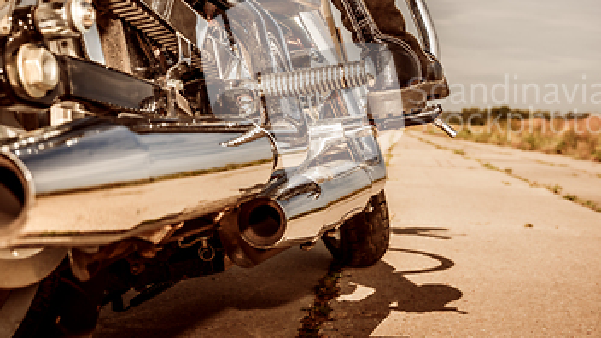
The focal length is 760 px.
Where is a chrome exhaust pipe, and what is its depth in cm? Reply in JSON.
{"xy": [299, 210], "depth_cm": 103.1}
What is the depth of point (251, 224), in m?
1.031
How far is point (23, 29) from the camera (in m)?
0.736
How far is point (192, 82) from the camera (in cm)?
111.1
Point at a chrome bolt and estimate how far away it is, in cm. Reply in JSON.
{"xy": [36, 70], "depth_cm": 72.0}
